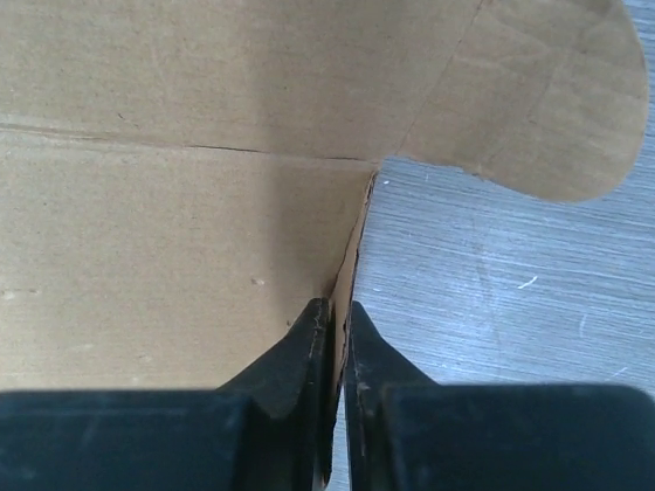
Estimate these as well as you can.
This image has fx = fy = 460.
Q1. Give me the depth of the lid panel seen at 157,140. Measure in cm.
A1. The depth is 25.3 cm.

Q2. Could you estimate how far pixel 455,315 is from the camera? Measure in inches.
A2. Estimated at 10.8 in.

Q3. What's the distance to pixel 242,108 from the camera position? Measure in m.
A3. 0.247 m from the camera.

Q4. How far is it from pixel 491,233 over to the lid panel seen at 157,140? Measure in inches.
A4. roughly 7.6 in

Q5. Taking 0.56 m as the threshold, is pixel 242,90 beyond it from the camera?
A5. no

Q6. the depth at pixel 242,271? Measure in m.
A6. About 0.274 m.

